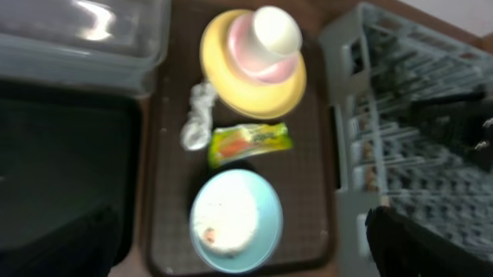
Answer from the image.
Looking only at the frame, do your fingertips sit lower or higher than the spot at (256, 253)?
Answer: higher
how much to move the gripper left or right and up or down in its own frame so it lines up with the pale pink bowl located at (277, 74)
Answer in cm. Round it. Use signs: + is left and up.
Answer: [-5, -5]
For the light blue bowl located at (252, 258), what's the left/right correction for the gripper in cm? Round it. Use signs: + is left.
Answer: -1
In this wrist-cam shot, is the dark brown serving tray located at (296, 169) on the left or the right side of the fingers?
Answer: right
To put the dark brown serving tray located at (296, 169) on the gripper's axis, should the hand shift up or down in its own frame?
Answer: down
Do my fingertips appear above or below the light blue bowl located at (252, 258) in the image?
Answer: above
